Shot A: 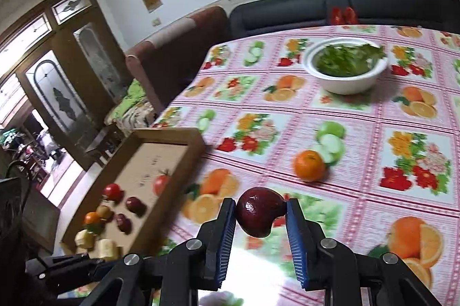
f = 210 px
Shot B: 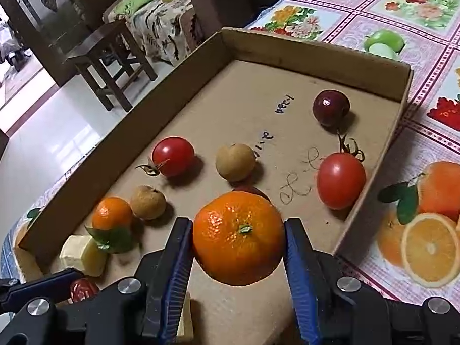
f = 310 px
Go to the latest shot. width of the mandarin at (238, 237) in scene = 33 mm
